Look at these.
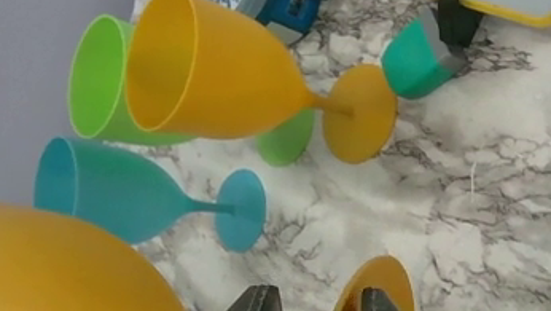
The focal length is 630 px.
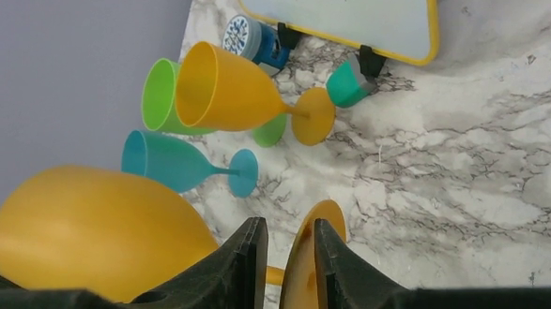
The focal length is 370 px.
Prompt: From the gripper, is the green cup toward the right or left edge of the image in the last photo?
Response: left

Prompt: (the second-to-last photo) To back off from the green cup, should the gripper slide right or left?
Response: right

